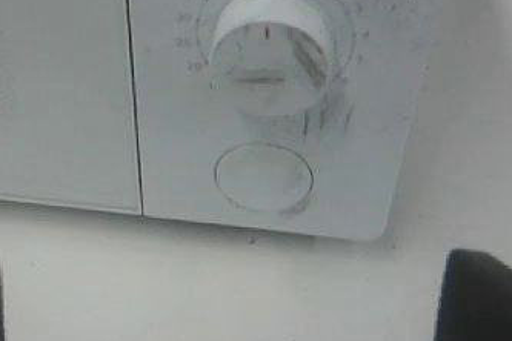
Query: For the next grasp on the round white door button at <265, 177>, shift left or shift right?
Result: Right
Query: If the end effector should aim straight at the white timer knob at <268, 62>, what in-plane move is needed?
Result: Right 16 mm and up 6 mm
Query: Forward distance along the gripper's axis, fingertips to the white timer knob at <268, 62>?
Result: About 111 mm
Query: In the direction the fingers point, how far is the round white door button at <265, 177> ahead of the jaws?
Result: About 149 mm
